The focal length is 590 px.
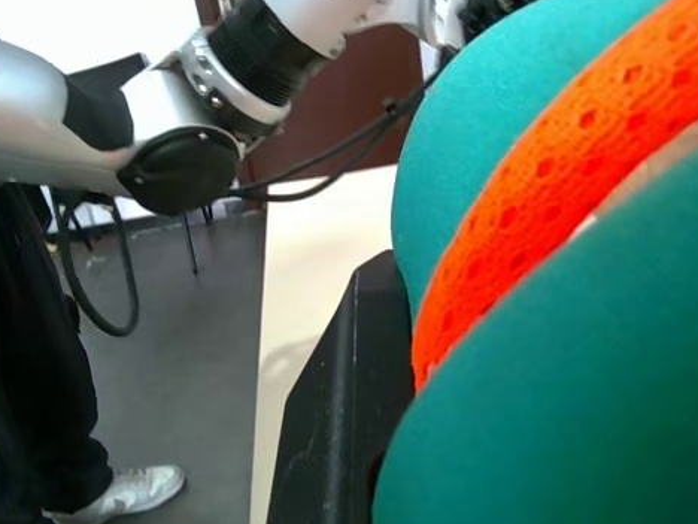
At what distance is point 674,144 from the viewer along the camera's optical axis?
52mm

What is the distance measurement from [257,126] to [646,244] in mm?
307

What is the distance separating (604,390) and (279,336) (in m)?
0.393

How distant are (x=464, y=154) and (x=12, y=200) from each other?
3.084 ft

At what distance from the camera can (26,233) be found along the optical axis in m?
0.879

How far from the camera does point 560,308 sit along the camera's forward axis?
0.163 ft

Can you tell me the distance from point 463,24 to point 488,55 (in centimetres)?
23.6

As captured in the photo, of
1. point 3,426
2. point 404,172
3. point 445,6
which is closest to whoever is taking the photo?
point 404,172

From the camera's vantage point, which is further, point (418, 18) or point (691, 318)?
point (418, 18)

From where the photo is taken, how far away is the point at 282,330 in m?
0.438

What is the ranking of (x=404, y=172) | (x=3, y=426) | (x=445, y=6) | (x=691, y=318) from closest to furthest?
(x=691, y=318) < (x=404, y=172) < (x=445, y=6) < (x=3, y=426)

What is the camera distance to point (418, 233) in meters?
0.071

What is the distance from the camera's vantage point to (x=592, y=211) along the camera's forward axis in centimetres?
5.7

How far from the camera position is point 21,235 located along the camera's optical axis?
0.873m

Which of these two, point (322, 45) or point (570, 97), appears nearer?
point (570, 97)

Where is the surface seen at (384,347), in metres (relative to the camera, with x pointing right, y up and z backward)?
(0.004, -0.010, -0.069)

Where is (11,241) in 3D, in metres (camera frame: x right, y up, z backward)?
(-0.487, 0.031, -0.864)

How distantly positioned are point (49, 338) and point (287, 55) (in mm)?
786

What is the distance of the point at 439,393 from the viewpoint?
58mm

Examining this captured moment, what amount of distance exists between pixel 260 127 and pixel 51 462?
2.943ft

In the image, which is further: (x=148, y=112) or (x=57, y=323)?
(x=57, y=323)

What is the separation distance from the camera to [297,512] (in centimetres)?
6.7

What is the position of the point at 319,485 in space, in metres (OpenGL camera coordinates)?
(-0.003, -0.025, -0.066)
